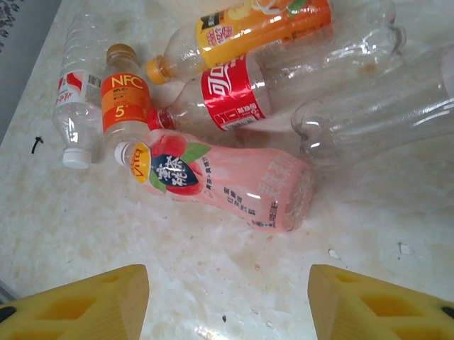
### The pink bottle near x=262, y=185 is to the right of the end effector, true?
yes

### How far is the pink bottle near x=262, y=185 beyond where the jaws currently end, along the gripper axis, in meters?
Roughly 0.106 meters.

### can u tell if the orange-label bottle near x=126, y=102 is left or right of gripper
The answer is left.

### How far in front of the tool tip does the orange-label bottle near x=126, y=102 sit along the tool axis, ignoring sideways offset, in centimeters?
Approximately 24.3 centimeters.

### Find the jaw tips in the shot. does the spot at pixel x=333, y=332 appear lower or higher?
The spot at pixel x=333, y=332 is lower in the shot.

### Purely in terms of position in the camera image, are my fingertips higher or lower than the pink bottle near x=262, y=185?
In the camera image, the fingertips appear lower than the pink bottle near x=262, y=185.

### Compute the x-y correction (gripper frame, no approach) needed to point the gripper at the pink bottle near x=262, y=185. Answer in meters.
Move 0.025 meters right and 0.022 meters down.

